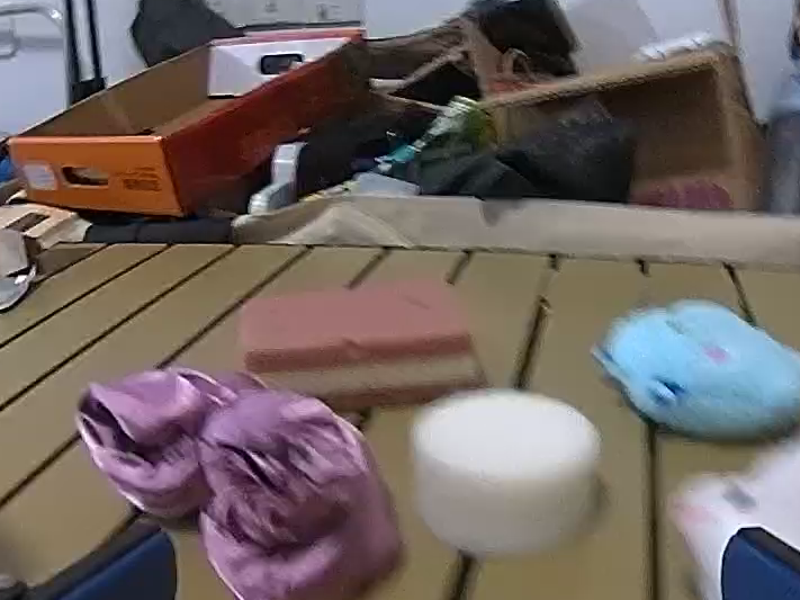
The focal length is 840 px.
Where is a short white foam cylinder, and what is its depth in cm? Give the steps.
Pixel: (509, 469)
Edge pixels: (413, 473), (599, 473)
Size in the image = 599 - 413 = 186 px
True size ≈ 6.1 cm
Distance = focal length × true size / size in the image = 840 × 6.1 / 186 = 27.5 cm
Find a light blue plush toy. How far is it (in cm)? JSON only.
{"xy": [707, 370], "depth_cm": 32.6}
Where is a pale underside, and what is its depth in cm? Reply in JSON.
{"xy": [359, 339], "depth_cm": 35.3}
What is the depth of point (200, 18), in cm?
105.4
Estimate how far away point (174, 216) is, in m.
0.70
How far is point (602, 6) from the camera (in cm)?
92.1
